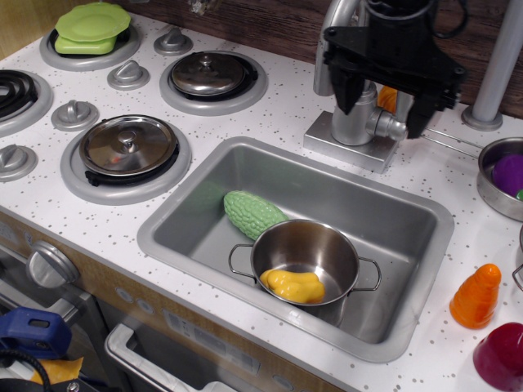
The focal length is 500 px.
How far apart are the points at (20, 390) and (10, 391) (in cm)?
0.6
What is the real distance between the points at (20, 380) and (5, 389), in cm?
0.8
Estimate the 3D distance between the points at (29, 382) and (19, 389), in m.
0.006
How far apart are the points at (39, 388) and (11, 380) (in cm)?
1.8
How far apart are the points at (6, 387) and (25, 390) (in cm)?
1.1
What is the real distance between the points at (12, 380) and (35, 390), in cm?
1.6
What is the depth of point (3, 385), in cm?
27.0
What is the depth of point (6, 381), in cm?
27.1
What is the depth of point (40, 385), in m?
0.269
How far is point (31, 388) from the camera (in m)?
0.268
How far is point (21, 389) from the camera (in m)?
0.268
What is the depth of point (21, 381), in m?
0.271
